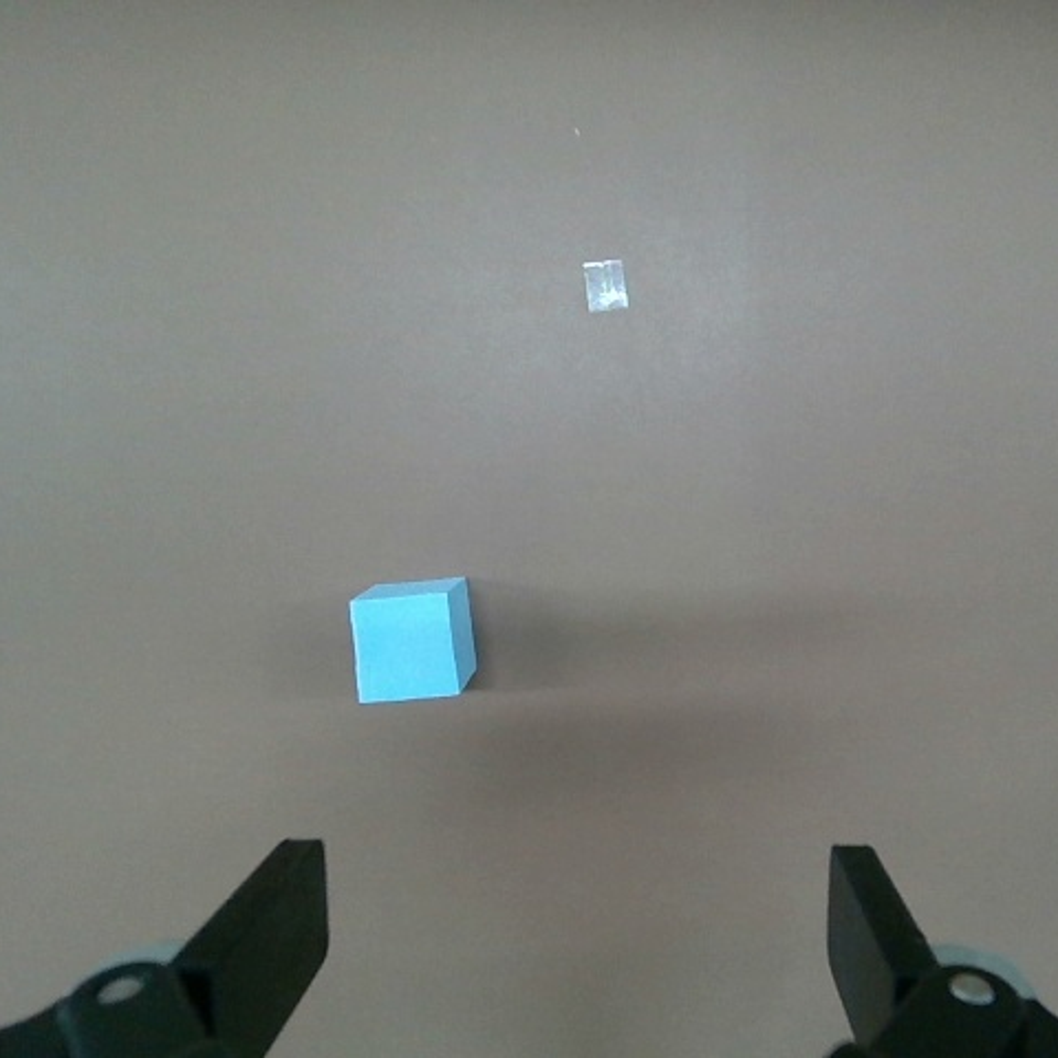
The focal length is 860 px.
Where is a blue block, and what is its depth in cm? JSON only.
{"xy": [415, 651], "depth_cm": 49.2}
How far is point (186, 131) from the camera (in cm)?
50.6
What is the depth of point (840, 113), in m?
0.511
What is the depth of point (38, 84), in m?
0.501
